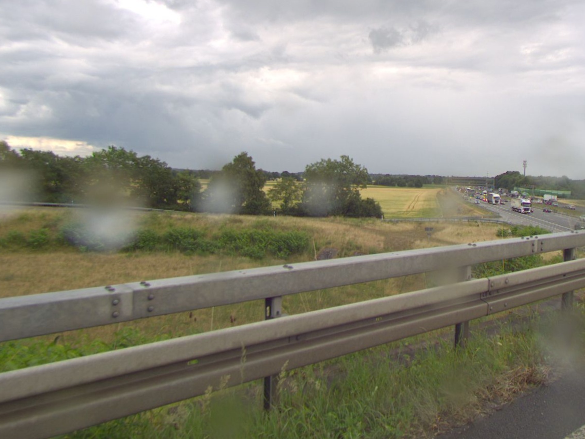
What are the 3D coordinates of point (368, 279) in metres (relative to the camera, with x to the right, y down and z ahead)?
(9.52, 7.18, 63.07)

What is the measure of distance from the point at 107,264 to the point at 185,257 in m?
11.0

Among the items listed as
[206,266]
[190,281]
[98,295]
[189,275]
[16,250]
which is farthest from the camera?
[16,250]

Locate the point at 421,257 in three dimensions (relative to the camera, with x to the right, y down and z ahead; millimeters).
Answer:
(17375, 4881, 67347)

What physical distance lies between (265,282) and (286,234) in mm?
19279

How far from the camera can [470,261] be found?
52.6 meters

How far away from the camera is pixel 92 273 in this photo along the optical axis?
65580 mm

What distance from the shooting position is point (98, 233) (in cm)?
8299

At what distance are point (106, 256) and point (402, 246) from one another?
4284 centimetres

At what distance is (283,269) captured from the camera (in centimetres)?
6895

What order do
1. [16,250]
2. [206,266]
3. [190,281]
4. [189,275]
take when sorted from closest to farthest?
1. [190,281]
2. [189,275]
3. [206,266]
4. [16,250]

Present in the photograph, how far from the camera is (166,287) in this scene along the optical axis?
5781 cm

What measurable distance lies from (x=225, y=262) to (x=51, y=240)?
94.1 ft

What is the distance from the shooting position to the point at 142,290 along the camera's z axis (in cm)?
5583

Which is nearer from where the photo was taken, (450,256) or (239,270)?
(450,256)

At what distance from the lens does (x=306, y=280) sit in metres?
63.0

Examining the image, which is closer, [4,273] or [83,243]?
[4,273]

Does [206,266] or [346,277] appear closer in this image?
[346,277]

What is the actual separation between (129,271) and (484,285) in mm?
42839

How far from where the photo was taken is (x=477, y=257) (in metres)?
58.3

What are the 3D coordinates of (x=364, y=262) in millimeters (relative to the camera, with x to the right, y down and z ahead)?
(10054, 5617, 69738)

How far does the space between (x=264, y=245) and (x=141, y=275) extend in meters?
21.3

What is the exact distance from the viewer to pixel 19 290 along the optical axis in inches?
2149
